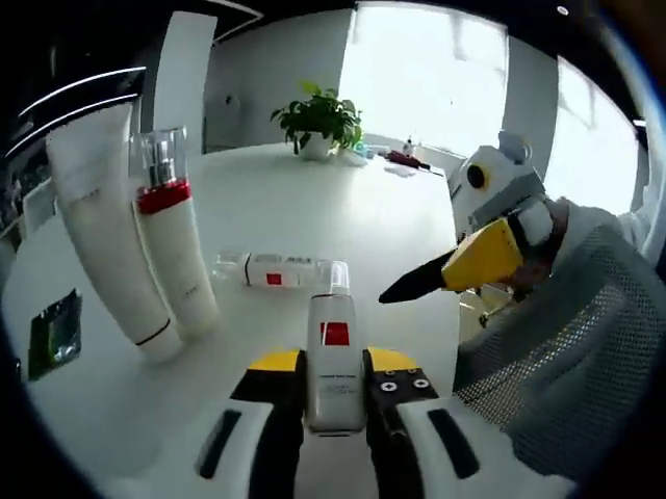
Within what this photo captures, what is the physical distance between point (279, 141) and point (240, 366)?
9.447ft

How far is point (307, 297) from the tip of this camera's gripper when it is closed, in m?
0.101

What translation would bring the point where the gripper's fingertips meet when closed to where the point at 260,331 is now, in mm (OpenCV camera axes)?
(-65, 22, 53)

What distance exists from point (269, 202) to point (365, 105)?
2199 millimetres

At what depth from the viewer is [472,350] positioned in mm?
167

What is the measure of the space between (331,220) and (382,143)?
206.7 cm

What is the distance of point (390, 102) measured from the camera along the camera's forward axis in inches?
74.00

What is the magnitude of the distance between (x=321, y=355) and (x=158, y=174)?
139 mm

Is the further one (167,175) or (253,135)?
(253,135)

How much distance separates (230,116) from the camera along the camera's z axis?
2485 mm

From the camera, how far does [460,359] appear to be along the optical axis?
0.174 m

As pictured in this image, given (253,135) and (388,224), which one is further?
(253,135)

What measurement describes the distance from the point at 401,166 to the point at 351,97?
5.077 feet

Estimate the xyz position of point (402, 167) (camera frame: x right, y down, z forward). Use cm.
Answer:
(34.9, -43.7, 108.0)

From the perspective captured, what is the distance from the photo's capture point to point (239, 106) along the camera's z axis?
241.8 centimetres

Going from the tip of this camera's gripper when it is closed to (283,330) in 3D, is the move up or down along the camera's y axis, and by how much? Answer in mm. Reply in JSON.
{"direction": "down", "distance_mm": 22}

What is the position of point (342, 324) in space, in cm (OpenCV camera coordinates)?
(0.3, 4.0, 11.2)

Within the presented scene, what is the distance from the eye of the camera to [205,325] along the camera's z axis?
0.523ft

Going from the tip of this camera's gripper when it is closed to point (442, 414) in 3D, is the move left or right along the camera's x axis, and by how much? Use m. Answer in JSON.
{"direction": "right", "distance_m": 0.037}

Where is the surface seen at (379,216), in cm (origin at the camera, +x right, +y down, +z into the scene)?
(8.5, -6.6, 43.1)

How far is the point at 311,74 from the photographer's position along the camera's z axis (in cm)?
195.8

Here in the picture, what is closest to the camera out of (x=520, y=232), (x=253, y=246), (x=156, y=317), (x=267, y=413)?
(x=267, y=413)

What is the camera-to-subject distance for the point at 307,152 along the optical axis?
861 millimetres

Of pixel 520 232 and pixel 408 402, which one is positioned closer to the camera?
pixel 408 402

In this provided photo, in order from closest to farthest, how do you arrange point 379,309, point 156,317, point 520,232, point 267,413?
1. point 267,413
2. point 520,232
3. point 156,317
4. point 379,309

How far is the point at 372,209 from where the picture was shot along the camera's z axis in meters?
0.461
